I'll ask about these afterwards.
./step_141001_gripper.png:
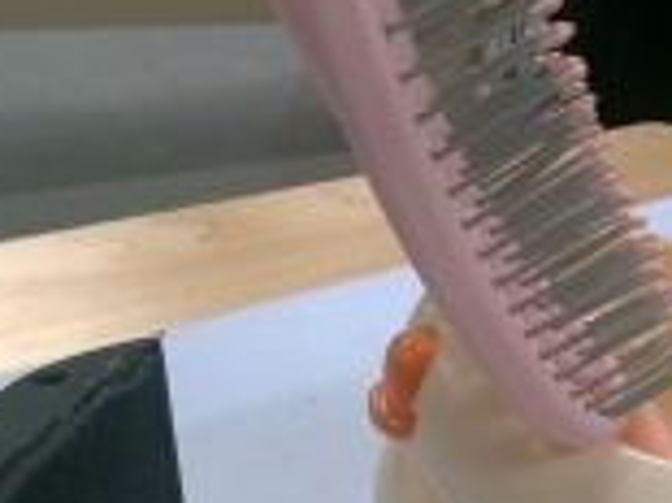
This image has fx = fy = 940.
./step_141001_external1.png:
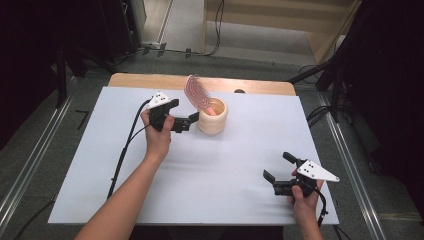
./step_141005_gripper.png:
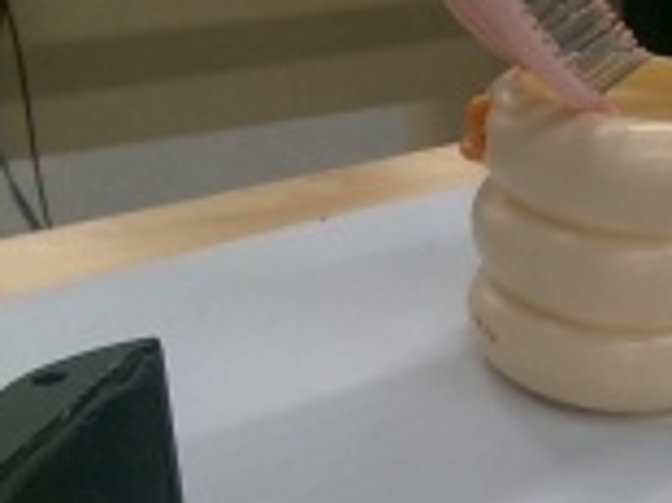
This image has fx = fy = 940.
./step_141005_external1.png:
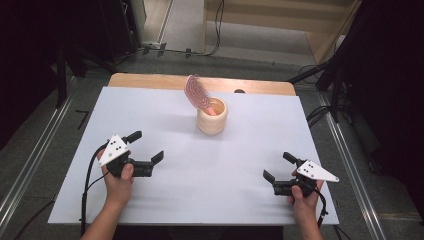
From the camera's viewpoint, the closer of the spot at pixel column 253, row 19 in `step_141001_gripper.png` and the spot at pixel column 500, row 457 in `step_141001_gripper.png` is the spot at pixel column 500, row 457 in `step_141001_gripper.png`.
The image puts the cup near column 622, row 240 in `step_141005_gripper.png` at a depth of 27 cm.
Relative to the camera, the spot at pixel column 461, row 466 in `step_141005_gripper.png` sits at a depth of 28 cm.
